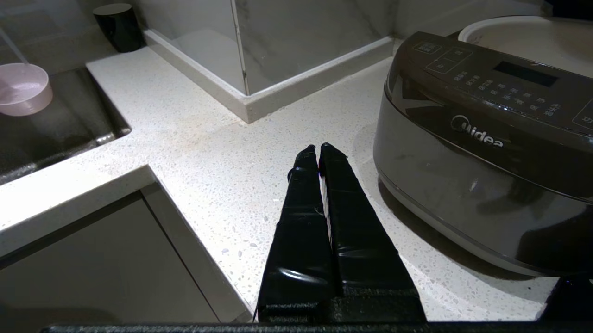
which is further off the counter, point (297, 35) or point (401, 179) Point (297, 35).
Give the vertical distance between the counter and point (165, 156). ~0.0 centimeters.
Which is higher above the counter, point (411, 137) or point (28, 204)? Point (411, 137).
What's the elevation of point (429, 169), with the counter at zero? ~11.3 centimeters.
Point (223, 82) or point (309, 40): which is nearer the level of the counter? Point (223, 82).
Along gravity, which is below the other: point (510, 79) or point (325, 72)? Point (325, 72).
